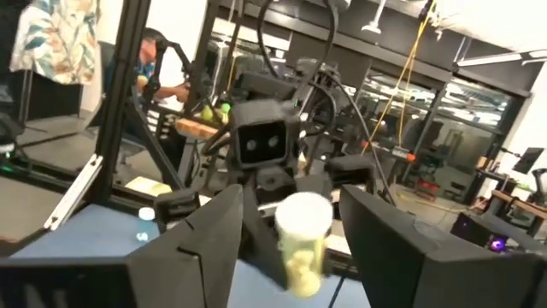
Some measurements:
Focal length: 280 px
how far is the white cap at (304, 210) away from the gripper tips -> 4 centimeters.
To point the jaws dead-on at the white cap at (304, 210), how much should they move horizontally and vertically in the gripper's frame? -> Right 1 centimeter / down 2 centimeters.
